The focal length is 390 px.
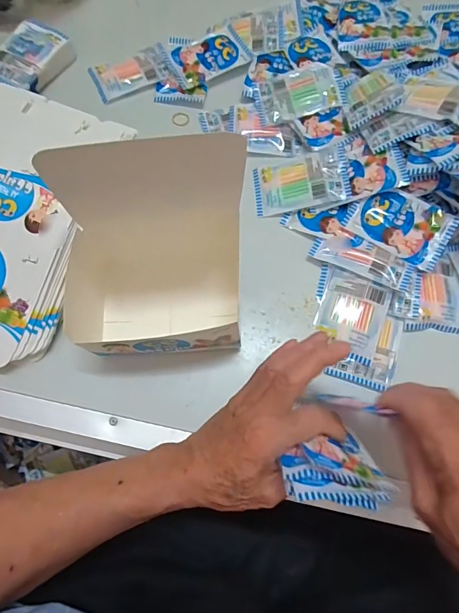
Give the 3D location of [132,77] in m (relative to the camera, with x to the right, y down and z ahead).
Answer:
(-0.123, -0.292, 0.500)

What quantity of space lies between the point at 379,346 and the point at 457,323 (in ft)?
0.296

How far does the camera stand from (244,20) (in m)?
0.518

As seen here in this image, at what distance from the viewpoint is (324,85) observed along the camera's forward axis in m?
0.462

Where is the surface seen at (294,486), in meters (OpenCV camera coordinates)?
(0.045, 0.123, 0.270)

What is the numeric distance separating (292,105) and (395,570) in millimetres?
509

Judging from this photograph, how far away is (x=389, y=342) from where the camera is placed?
0.394m

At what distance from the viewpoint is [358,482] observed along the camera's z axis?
0.276m

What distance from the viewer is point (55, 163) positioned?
249 millimetres

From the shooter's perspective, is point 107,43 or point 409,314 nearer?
point 409,314

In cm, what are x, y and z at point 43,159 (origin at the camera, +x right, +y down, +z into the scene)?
(-11.6, -9.2, 24.5)

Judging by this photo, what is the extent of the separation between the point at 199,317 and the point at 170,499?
6.58 inches

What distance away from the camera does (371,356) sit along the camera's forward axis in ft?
1.269

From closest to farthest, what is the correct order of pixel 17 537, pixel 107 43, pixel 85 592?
pixel 17 537 < pixel 85 592 < pixel 107 43

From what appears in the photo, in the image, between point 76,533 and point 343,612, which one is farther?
point 343,612

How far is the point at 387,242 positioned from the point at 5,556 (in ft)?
1.390

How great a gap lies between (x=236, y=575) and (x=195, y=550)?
0.046 meters

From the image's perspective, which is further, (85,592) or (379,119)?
(379,119)

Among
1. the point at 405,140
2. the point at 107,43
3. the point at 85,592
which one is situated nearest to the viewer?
the point at 85,592

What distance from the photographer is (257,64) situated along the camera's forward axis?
1.639 feet

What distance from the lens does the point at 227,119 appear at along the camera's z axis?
47.8 centimetres

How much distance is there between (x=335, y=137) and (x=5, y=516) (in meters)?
0.476

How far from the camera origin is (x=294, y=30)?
0.505m
